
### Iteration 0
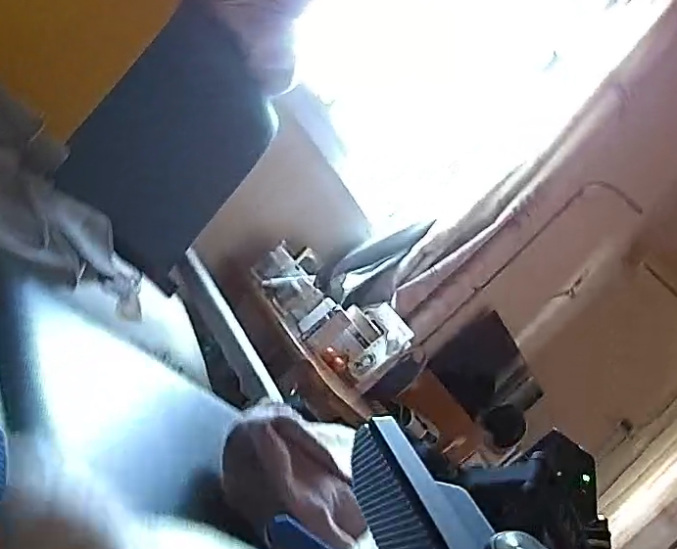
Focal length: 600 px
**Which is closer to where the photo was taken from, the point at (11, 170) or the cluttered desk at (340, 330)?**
point at (11, 170)

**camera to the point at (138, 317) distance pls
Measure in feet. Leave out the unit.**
3.0

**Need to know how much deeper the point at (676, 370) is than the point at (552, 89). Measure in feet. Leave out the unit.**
3.0

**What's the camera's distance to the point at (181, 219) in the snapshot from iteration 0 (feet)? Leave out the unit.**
3.9

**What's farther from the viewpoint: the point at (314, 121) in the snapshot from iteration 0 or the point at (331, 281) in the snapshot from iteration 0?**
point at (331, 281) in the snapshot from iteration 0


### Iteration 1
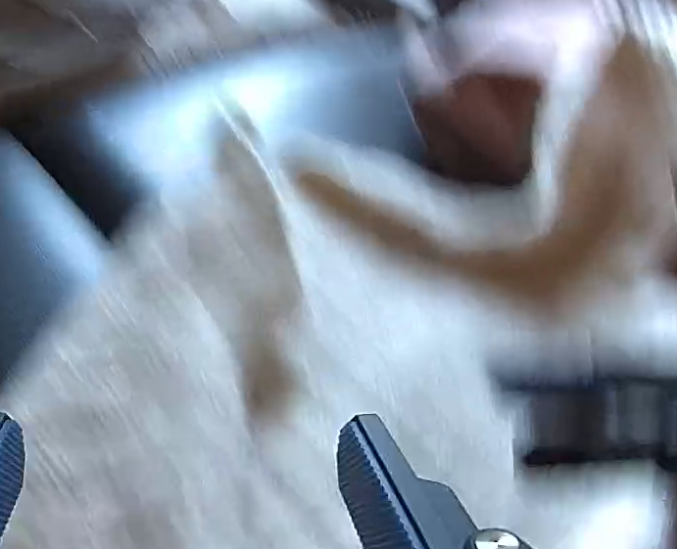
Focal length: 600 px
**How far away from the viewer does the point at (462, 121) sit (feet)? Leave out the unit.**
1.3

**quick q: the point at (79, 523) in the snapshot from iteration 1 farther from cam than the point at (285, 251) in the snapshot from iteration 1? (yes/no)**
No

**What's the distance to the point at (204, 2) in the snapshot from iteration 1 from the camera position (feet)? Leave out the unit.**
2.5

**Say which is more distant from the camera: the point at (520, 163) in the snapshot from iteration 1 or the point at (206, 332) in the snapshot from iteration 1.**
point at (520, 163) in the snapshot from iteration 1

